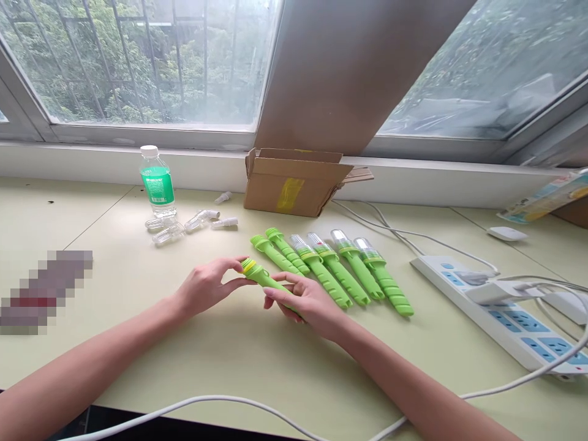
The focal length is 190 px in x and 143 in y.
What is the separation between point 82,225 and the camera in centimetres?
31.1

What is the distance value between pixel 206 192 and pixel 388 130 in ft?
2.26

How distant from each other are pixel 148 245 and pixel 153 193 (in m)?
0.16

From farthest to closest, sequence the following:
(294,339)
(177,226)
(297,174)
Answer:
(297,174) > (177,226) > (294,339)

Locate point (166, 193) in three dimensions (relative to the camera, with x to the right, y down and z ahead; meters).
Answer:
(-0.276, -0.082, 0.365)

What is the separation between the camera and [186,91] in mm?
3397

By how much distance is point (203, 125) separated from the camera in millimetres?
479

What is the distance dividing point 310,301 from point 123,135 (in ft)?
2.32

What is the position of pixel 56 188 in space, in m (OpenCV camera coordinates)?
(-0.736, -0.138, 0.380)

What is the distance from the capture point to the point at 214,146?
53.5cm

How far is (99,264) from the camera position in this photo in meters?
0.28

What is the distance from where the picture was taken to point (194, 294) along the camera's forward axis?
0.753 feet

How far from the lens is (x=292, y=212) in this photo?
55.9cm

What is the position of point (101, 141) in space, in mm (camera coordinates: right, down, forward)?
(-564, -327, 410)

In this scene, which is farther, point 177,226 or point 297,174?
point 297,174

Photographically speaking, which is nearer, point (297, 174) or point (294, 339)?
point (294, 339)

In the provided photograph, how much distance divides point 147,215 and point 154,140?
0.31 meters

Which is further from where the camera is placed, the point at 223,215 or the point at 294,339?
the point at 223,215

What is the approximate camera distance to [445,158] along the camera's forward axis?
809 millimetres

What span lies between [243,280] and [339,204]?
1.546 feet

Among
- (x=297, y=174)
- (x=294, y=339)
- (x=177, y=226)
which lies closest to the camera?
(x=294, y=339)

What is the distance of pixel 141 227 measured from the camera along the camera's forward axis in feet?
1.22

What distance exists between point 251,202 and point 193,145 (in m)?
0.30
